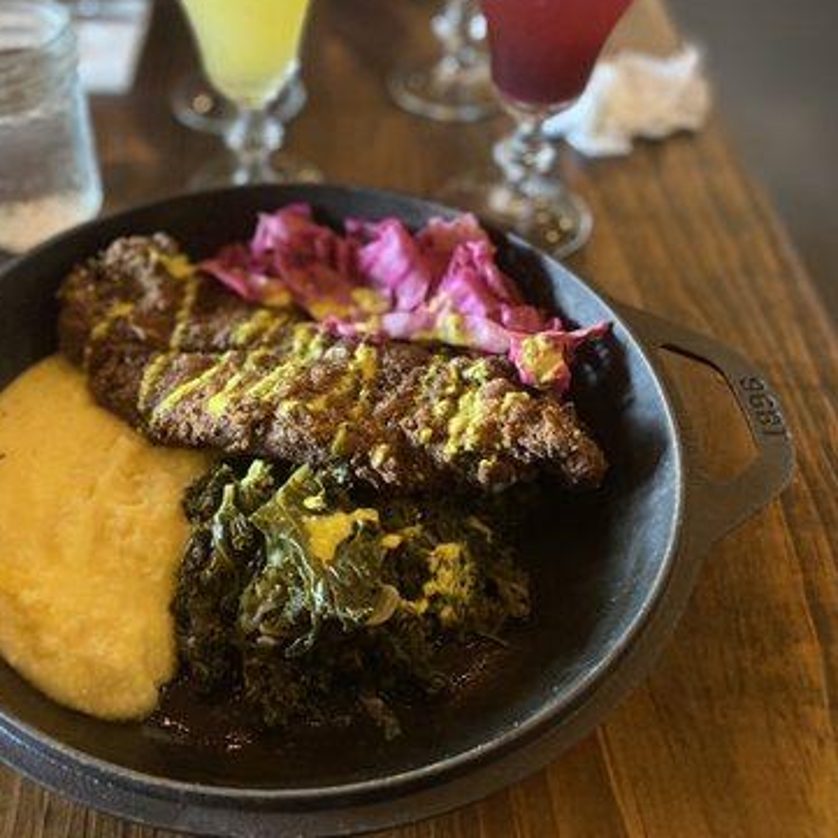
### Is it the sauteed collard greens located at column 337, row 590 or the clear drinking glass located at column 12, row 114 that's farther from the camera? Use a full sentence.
As for the sauteed collard greens located at column 337, row 590 and the clear drinking glass located at column 12, row 114, the farther away is the clear drinking glass.

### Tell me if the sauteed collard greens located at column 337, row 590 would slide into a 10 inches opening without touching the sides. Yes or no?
yes

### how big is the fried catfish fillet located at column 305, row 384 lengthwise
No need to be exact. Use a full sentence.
End to end, the fried catfish fillet located at column 305, row 384 spans about 0.19 meters.

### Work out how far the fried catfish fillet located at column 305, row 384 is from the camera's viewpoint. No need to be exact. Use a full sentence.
The fried catfish fillet located at column 305, row 384 appears at a camera distance of 0.50 meters.

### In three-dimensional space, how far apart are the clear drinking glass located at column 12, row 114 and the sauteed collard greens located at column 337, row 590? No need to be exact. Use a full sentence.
The straight-line distance between the clear drinking glass located at column 12, row 114 and the sauteed collard greens located at column 337, row 590 is 0.26 meters.

